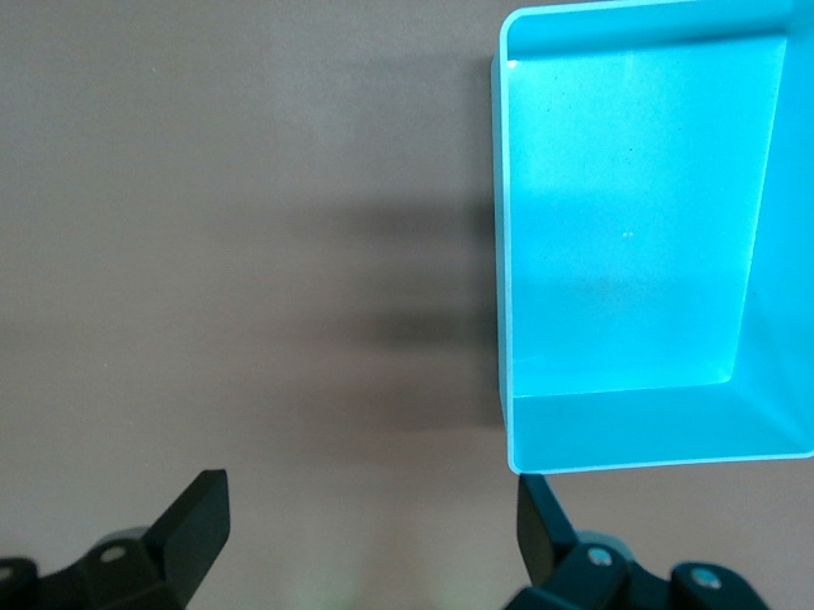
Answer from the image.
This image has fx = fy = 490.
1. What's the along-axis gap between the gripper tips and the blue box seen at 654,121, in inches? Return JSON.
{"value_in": 9.5}
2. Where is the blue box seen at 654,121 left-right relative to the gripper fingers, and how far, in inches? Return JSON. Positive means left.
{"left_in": -8.1}
